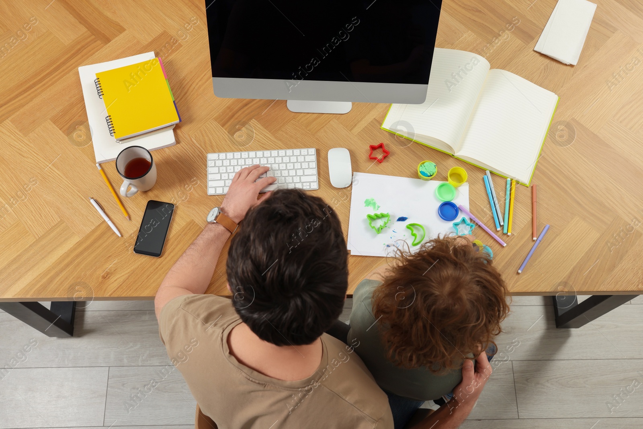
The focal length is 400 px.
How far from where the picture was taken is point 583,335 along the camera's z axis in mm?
1809

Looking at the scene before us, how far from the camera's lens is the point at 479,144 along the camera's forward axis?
3.91 ft

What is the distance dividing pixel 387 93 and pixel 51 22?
1112 millimetres

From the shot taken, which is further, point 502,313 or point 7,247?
point 7,247

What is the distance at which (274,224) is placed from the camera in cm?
71

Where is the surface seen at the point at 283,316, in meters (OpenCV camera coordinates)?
(-0.07, 0.18, 0.71)

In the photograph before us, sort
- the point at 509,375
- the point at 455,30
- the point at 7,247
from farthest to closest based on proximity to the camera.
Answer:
the point at 509,375 > the point at 455,30 > the point at 7,247

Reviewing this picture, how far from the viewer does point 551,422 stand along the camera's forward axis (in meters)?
1.71

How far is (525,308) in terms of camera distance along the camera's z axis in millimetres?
1839

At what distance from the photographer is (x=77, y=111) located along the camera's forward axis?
123 cm

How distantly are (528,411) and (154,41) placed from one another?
6.65 feet

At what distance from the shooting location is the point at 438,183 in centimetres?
117

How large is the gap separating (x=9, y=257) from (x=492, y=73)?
1.48 m

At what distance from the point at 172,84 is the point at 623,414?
2201 mm

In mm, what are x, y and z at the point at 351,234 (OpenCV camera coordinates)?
(82, 56, 1119)

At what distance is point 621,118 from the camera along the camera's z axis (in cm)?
125

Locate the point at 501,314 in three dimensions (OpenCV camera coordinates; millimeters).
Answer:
(407, 227, 917)

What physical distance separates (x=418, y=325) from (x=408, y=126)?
614mm

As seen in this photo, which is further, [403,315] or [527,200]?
[527,200]

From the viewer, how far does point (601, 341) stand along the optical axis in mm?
1807

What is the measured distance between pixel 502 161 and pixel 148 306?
61.5 inches

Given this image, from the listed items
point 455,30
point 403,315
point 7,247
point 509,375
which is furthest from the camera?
point 509,375
